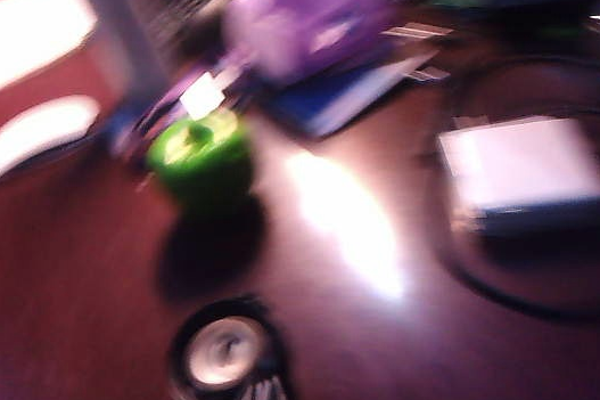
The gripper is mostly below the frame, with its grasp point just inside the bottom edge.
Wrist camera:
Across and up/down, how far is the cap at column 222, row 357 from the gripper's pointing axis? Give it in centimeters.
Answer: Left: 4.0 cm, down: 13.7 cm.
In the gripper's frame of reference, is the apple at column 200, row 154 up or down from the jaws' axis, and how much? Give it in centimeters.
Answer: Down: 8.7 cm.
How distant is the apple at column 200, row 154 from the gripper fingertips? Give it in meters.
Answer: Around 0.277 m.
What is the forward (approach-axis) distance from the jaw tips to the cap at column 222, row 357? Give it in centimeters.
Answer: Around 12.2 cm.
